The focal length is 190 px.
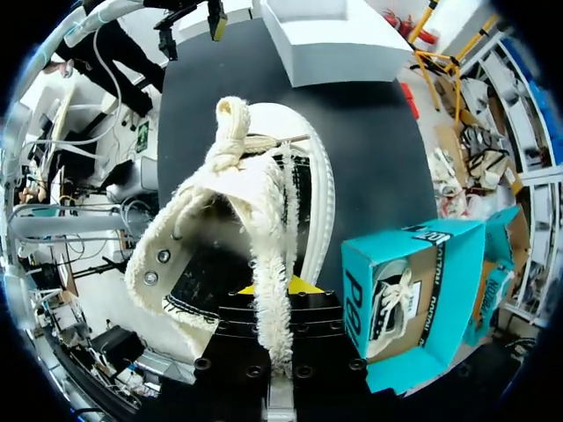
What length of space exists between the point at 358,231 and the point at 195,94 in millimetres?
527

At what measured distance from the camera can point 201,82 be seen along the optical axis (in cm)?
39.1

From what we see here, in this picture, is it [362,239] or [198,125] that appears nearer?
[362,239]

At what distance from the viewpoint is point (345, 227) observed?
14.29 inches

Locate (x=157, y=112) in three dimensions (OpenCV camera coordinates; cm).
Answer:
(-109.1, -83.4, 118.8)

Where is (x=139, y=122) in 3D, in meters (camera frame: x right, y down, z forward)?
(-1.354, -0.816, 1.231)

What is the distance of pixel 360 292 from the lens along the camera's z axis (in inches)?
9.76

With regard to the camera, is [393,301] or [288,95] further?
[288,95]

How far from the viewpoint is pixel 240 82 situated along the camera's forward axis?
1.256 ft

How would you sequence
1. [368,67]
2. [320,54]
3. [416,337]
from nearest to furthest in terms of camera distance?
[320,54]
[368,67]
[416,337]

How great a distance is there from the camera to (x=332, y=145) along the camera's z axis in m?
0.37

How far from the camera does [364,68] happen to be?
1.013ft

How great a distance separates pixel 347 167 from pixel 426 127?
1.38 metres

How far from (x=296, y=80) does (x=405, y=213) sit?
0.39 metres

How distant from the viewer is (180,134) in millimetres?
389

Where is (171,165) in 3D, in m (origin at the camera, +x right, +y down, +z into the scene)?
(-0.269, -0.105, 0.388)

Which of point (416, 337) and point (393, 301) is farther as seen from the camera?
point (416, 337)

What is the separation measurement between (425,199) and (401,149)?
0.440 ft

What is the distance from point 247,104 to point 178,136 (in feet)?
0.63

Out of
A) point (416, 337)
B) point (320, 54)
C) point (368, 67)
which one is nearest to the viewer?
point (320, 54)

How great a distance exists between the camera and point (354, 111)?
36.7 cm

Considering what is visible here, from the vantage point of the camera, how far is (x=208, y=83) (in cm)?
38.9

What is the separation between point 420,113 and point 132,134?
2.59 m
